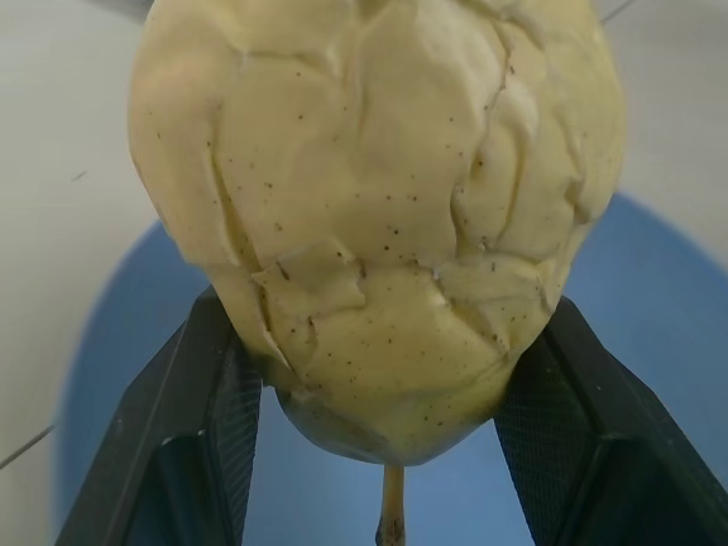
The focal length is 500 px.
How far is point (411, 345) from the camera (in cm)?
6.1
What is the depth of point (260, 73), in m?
0.055
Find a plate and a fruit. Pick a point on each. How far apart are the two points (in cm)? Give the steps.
Plate: at (664, 293), depth ≈ 15.7 cm
Fruit: at (374, 194), depth ≈ 5.5 cm
Offset in the image plane ≈ 10.4 cm
Depth offset = 15.7 - 5.5 = 10.2 cm
Total distance = √(offset in the image plane² + depth offset²) = √(10.4² + 10.2²) = 14.6 cm
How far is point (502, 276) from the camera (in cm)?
6.1
